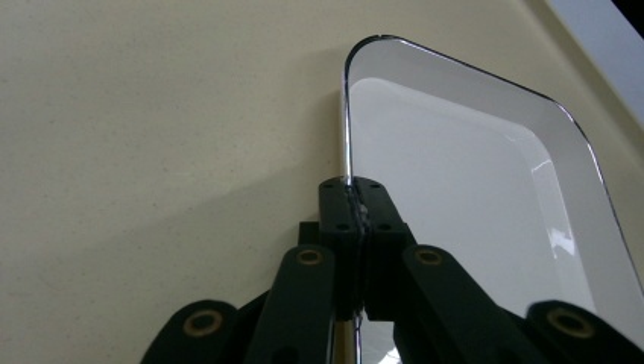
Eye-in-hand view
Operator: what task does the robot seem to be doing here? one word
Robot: Grasping
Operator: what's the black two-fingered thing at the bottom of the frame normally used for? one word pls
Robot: Gripping
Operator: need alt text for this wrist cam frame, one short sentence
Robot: A black gripper closes on the rim of a white, dark-edged dish on a beige surface.
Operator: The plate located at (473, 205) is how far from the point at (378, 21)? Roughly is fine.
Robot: 11 cm
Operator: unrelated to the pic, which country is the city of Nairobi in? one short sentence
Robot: Nairobi is in Kenya.
